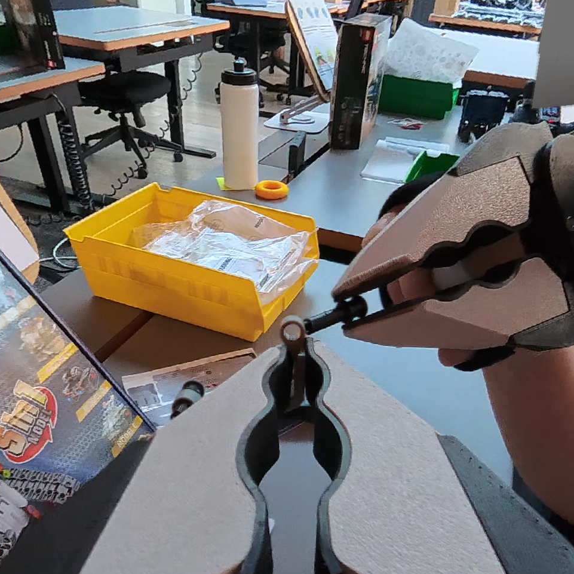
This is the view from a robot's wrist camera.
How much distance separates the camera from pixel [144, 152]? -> About 133.9 inches from the camera.
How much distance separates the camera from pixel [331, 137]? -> About 53.4 inches from the camera.
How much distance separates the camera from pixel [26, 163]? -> About 131.0 inches from the camera.
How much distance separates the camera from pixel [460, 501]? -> About 2.9 inches from the camera.
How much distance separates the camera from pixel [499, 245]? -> About 8.5 inches from the camera.
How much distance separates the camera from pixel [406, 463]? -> About 3.3 inches from the camera.
